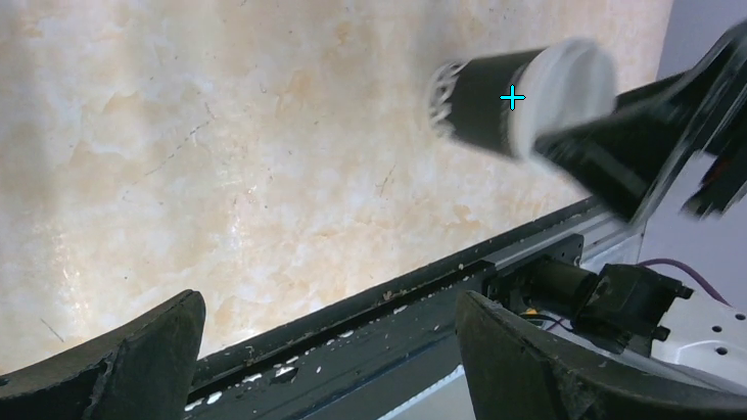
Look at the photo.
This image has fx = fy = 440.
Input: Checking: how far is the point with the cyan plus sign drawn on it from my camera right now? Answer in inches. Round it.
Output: 11 inches.
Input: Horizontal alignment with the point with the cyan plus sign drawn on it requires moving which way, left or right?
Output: Right.
